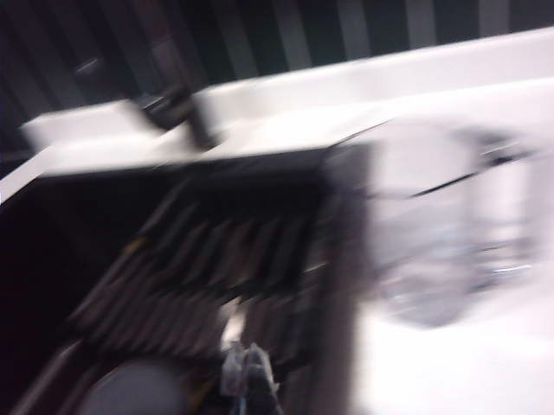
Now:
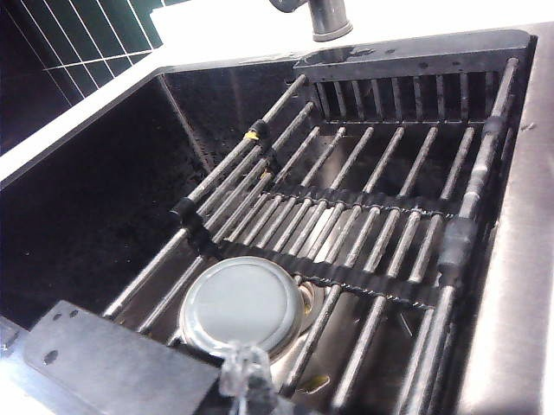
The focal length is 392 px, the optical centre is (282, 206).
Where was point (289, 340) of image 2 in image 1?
out of view
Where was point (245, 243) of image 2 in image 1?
[134, 347]
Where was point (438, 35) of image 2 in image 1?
[282, 154]
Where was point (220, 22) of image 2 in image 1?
[100, 131]
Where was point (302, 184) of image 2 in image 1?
[184, 283]
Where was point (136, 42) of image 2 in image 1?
[12, 148]
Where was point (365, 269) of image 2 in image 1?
hidden
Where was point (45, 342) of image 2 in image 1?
out of view
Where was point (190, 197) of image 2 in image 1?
[77, 314]
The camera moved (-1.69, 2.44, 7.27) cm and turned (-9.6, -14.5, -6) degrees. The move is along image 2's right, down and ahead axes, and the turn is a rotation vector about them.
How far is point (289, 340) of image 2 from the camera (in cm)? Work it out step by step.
In image 1: out of view, so can't triangulate
Depth by eye: about 24.9 cm
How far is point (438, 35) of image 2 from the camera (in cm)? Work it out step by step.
In image 1: (282, 154)
Lens distortion: small
With the camera's turn undone = (282, 154) rotated by (9.6, 14.5, 6) degrees = (395, 87)
Shift in y = 87 - 35 = 52 px
Pixels from centre = 87 - 206 = -119 px
Depth = (focal length * move down - pixels from centre * move ahead) / shift = (392 * 2.44 - (-119) * 7.27) / 52 = (956.48 - (-865.13)) / 52 = 1821.61 / 52 = 35.0 cm
